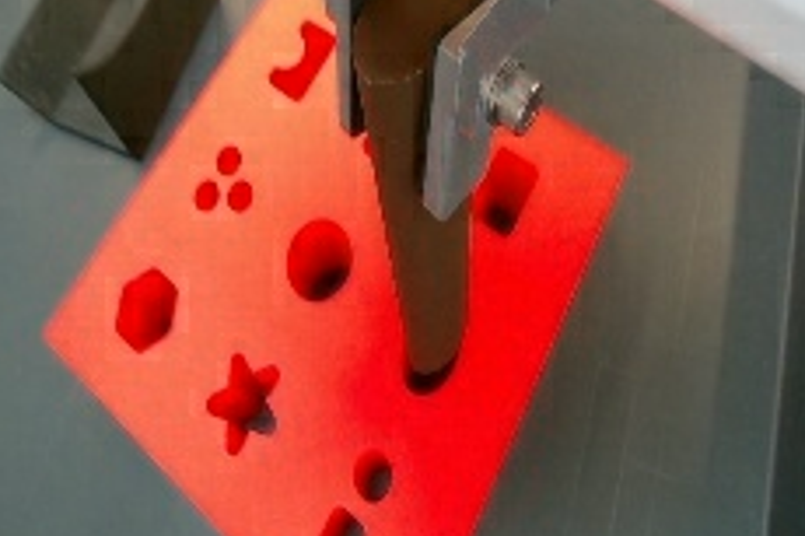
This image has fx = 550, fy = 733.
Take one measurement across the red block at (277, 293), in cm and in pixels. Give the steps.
Physical size: about 22.6 cm
Edge pixels: (131, 207), (513, 433)
Size in the image = sqrt((513 - 131)^2 + (433 - 207)^2) = 444 px
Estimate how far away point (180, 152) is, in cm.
31.9
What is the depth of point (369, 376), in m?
0.267
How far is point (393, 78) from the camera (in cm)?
11.8
